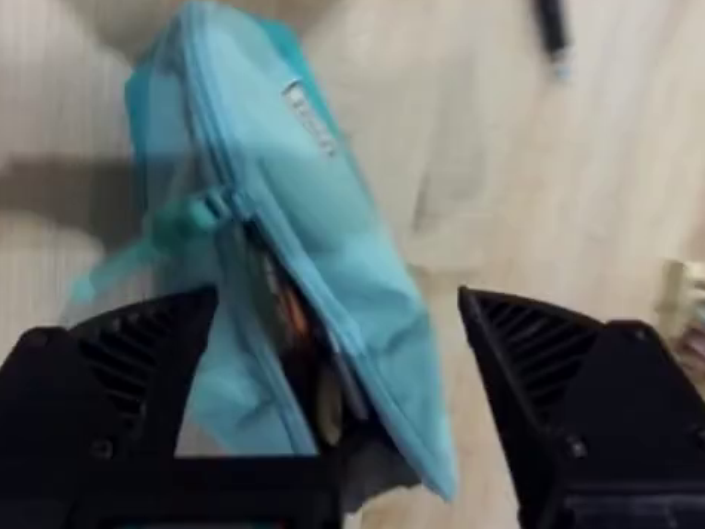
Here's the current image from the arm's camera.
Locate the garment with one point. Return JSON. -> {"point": null}
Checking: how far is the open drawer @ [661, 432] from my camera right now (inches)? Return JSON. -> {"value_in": null}
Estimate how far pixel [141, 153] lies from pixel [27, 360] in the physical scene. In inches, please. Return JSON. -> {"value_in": 4.6}
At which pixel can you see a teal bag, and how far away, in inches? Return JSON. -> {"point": [297, 278], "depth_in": 7.5}
